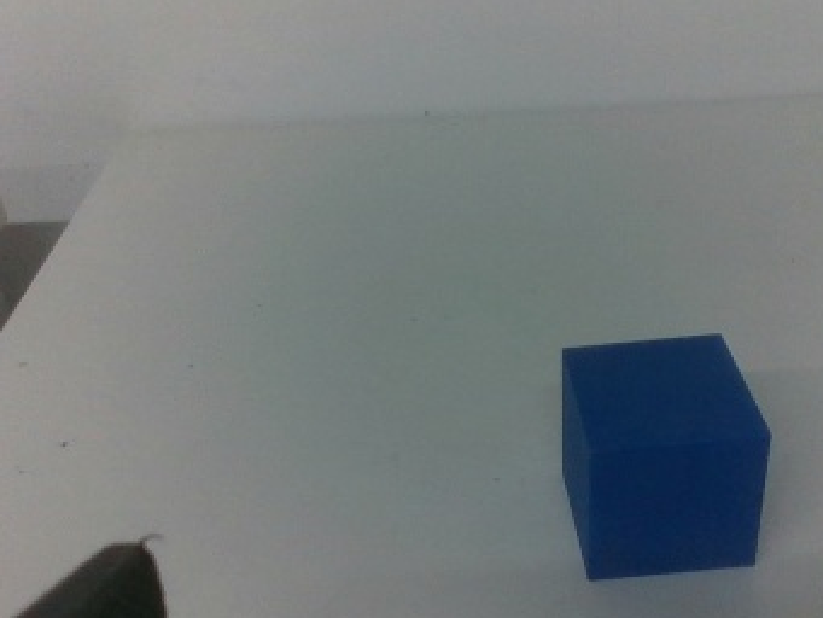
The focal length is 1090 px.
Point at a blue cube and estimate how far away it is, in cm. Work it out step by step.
Location: (664, 455)
Endpoints: (656, 342), (676, 571)
Size in the image = sqrt((676 - 656)**2 + (571 - 342)**2) = 230 px
Actual size ~ 6.7 cm
Depth = focal length * actual size / size in the image = 1090 * 6.7 / 230 = 31.8 cm
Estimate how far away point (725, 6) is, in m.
0.583
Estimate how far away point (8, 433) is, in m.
0.397
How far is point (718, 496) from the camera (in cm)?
30.1
